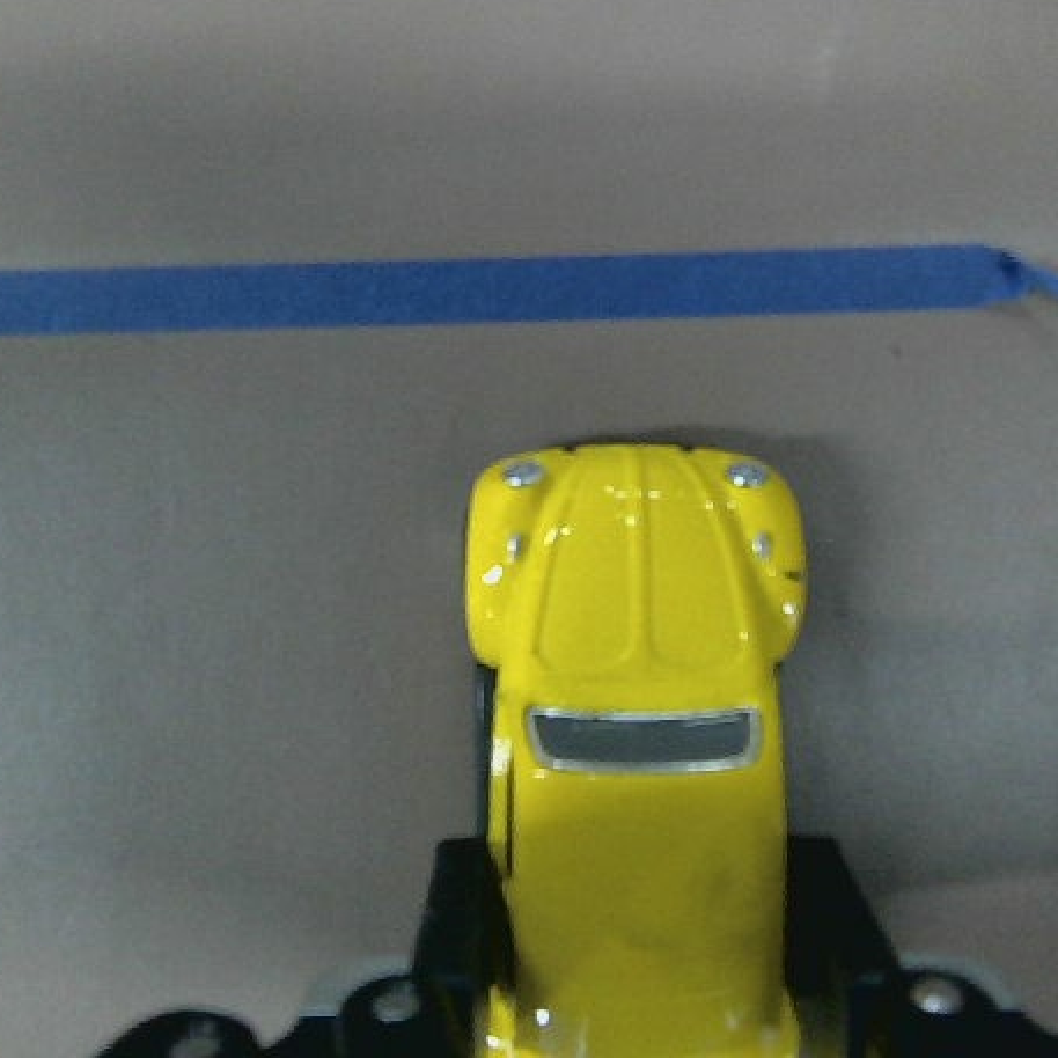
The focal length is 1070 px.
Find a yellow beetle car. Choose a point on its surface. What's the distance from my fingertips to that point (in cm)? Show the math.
Where the fingertips would meet: pixel (646, 891), depth ≈ 16.0 cm
Yellow beetle car: pixel (633, 570), depth ≈ 14.2 cm
Ahead = object depth − fingertip depth = 14.2 − 16.0 = -1.8 cm
Right of the fingertips ≈ -0.3 cm
Down from the fingertips ≈ -4.9 cm
Total distance = √(ahead² + right² + down²) = √((-1.8)² + (-0.3)² + (-4.9)²) = 5.2 cm
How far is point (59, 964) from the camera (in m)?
0.17
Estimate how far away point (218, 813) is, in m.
0.17
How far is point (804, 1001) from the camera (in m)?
0.12
